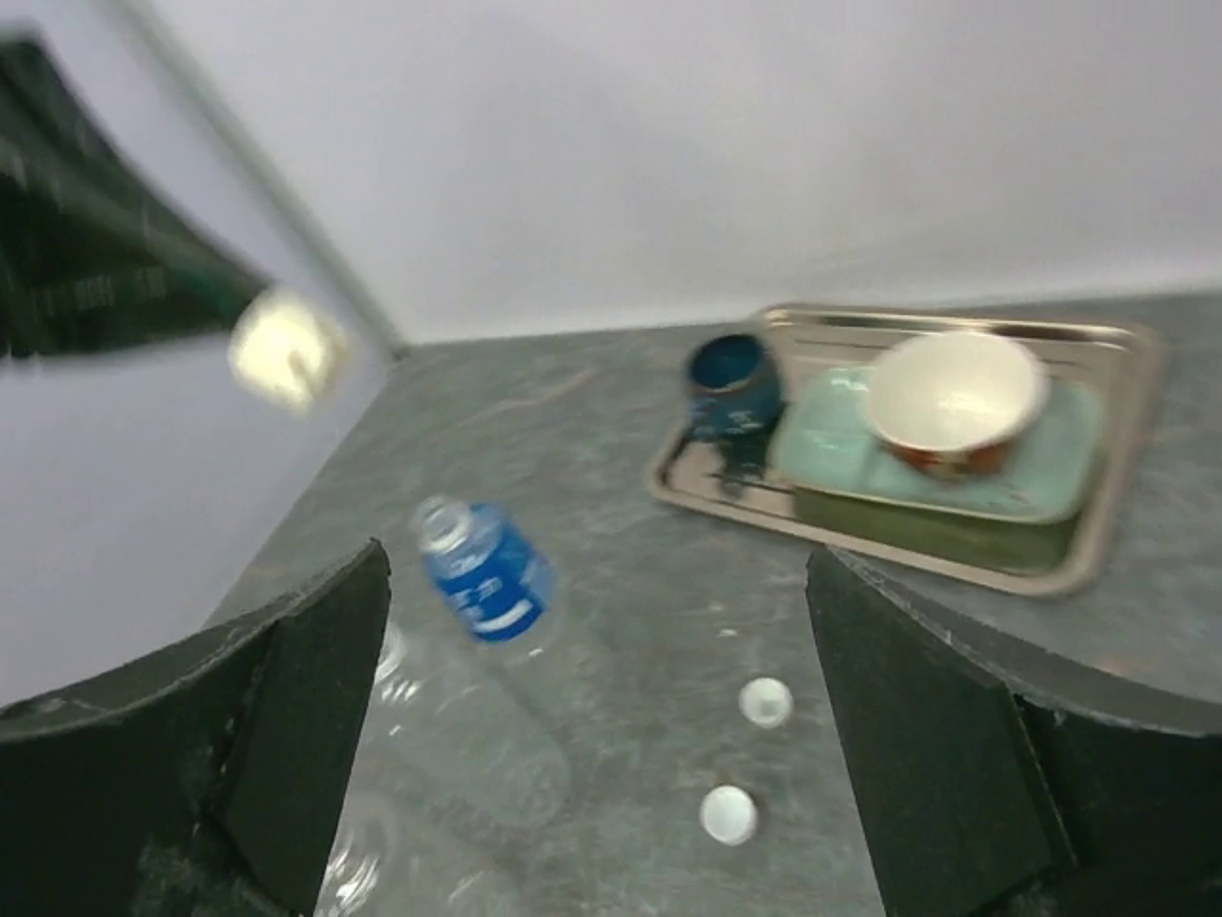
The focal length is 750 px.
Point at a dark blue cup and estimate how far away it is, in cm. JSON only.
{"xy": [732, 371], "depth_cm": 66.9}
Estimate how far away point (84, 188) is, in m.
0.235
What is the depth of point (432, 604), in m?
0.690
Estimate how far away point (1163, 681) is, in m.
0.405
